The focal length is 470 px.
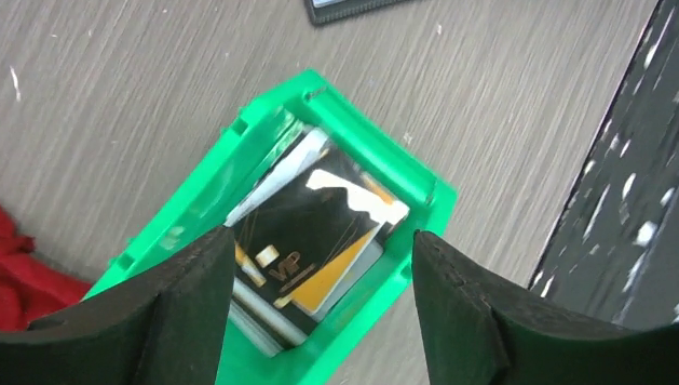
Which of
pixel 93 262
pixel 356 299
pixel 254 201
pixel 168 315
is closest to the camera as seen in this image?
pixel 168 315

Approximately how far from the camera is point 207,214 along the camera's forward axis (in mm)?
269

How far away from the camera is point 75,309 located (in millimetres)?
80

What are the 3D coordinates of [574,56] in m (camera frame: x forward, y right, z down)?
(0.319, 0.161, -0.093)

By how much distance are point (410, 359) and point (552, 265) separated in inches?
4.46

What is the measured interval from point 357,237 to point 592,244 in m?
0.161

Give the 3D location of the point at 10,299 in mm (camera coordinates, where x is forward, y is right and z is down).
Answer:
(277, -199, 64)

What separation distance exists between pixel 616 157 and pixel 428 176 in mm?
143

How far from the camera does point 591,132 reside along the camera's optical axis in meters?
0.318

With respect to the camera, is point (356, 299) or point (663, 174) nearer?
point (356, 299)

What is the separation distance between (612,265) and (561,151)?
82 millimetres

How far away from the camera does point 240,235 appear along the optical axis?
0.930 ft

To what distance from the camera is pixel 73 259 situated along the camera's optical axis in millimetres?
308

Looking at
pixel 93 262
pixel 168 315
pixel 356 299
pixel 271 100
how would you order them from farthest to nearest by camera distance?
pixel 93 262
pixel 356 299
pixel 271 100
pixel 168 315

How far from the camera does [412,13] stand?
316mm

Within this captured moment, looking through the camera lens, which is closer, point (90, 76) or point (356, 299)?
point (356, 299)

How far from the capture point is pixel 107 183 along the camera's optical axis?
1.016 feet

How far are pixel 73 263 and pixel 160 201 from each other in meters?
0.071

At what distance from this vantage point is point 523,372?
6.5 cm

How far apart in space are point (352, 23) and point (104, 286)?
8.74 inches

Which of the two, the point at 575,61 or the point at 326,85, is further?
the point at 575,61

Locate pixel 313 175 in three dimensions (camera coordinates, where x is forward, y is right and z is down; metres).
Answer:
(0.287, -0.016, -0.010)

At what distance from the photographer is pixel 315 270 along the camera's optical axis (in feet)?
0.935
